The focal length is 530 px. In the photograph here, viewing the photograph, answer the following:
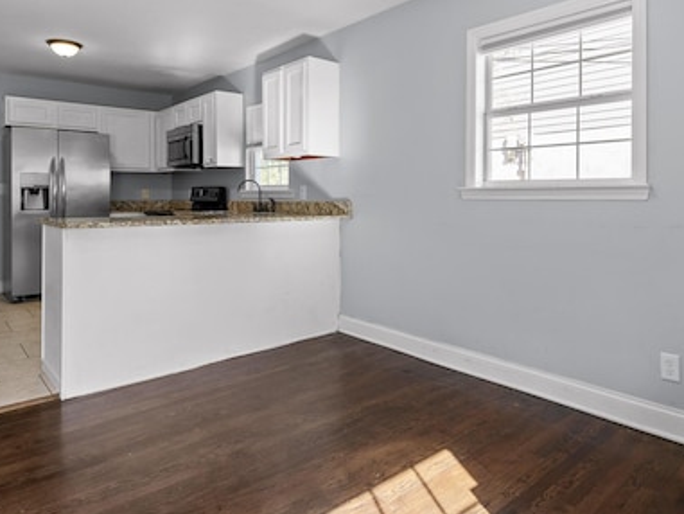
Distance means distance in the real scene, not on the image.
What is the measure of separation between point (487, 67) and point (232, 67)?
10.1 ft

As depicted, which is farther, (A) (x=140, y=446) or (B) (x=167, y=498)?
(A) (x=140, y=446)

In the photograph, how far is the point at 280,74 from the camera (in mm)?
4164

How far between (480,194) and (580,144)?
0.62 meters

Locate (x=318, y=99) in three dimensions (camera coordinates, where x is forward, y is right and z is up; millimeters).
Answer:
(3947, -178, 1200)

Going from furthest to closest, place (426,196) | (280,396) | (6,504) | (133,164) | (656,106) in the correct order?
1. (133,164)
2. (426,196)
3. (280,396)
4. (656,106)
5. (6,504)

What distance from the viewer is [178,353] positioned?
10.7 feet

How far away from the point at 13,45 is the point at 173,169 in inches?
82.3

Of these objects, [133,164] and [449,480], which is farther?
[133,164]

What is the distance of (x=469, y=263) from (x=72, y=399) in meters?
2.31

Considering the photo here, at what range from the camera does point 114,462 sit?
87.7 inches

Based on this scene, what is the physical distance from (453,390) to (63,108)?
5154mm

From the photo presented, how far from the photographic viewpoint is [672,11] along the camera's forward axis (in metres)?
2.25

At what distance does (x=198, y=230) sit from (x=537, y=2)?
2.34 metres

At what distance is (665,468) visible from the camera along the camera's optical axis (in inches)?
85.7

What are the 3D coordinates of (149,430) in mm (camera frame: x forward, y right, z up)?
(2511, -875, -778)

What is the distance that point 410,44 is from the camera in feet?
11.3

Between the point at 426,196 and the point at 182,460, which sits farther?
the point at 426,196

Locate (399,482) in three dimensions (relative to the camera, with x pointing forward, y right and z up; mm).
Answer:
(2082, 216, -837)

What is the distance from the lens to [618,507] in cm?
191

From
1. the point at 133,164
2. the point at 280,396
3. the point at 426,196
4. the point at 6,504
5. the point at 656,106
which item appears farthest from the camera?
the point at 133,164

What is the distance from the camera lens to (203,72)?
555 cm

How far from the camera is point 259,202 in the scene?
501cm
